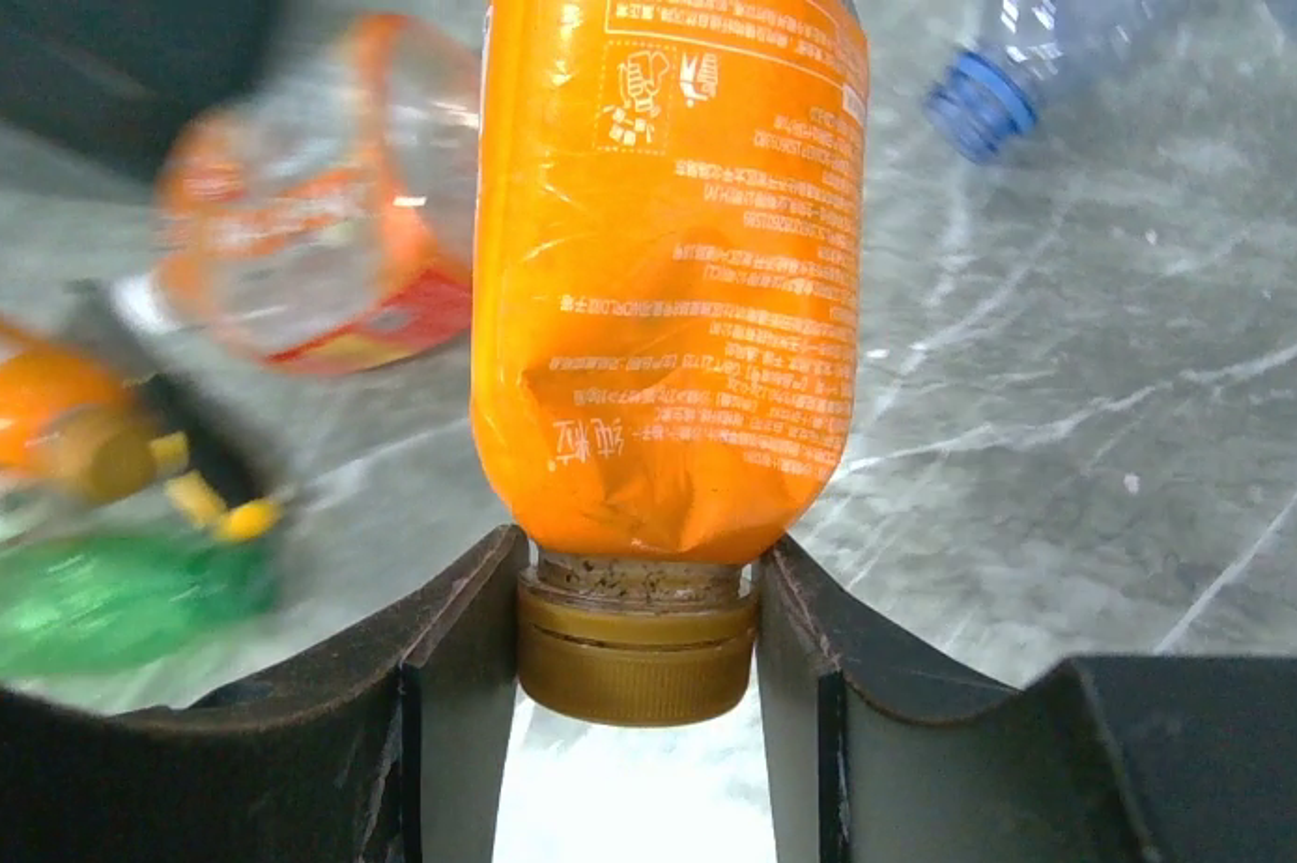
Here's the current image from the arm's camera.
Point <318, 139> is 2 inches above the work surface.
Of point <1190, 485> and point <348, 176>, point <1190, 485> is lower.
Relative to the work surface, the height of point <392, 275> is 2 inches.
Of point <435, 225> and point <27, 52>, point <27, 52> is higher.
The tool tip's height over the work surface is 5 inches.
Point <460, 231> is 2 inches above the work surface.
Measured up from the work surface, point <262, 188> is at 2 inches.
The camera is 10 inches above the work surface.
